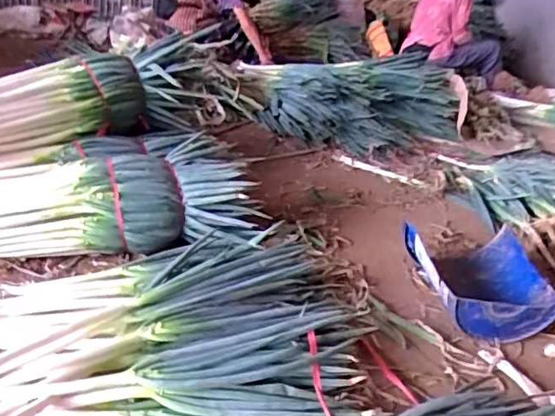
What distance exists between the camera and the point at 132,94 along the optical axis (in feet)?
6.322

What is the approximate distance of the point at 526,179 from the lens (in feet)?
7.983

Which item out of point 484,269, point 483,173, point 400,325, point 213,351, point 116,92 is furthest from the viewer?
point 483,173

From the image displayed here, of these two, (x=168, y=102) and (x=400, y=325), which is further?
(x=168, y=102)

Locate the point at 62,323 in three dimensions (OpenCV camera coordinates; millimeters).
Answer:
(-485, 261, 1213)

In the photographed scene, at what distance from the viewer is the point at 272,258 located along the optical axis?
1369 mm

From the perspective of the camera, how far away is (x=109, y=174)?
1.501m

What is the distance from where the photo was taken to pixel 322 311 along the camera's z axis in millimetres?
1307

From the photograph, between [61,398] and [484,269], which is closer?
[61,398]

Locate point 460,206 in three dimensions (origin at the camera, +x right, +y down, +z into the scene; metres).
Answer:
(0.776, -0.007, 2.384)

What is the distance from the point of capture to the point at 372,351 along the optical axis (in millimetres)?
1300

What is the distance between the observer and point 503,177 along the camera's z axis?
2474 mm

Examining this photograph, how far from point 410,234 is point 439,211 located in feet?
2.219

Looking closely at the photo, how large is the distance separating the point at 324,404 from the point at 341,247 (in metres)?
0.755

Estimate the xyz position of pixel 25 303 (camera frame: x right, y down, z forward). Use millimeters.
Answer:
(-584, 222, 1243)

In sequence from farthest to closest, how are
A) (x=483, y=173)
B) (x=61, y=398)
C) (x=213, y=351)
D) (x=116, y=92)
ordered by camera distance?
(x=483, y=173)
(x=116, y=92)
(x=213, y=351)
(x=61, y=398)

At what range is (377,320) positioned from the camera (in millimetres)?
1412

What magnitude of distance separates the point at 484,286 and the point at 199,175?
942mm

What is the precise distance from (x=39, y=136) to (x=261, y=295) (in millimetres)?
963

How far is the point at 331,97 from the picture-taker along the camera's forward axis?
9.407 feet

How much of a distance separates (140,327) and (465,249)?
1263 mm

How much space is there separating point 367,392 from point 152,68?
1240mm

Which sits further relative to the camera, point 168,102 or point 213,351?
point 168,102
